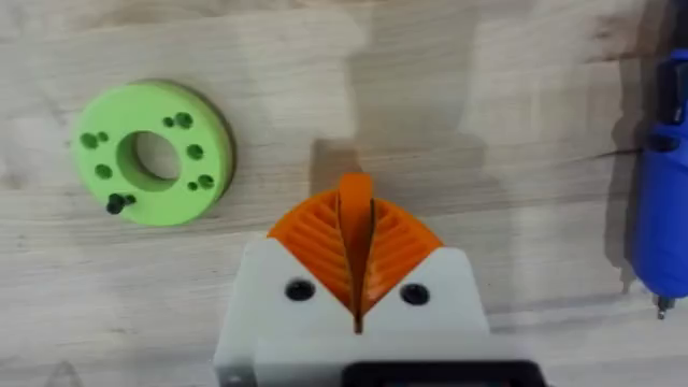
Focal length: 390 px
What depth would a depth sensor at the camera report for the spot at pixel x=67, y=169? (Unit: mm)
257mm
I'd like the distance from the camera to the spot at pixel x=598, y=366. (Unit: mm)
327mm
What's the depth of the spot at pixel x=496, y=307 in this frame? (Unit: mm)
303mm
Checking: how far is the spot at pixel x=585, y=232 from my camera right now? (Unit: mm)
281mm
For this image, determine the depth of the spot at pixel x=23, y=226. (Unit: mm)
271mm
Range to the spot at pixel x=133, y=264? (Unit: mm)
284mm
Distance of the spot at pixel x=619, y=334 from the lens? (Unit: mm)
315mm
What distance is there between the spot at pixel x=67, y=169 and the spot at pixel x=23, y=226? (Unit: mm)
58mm
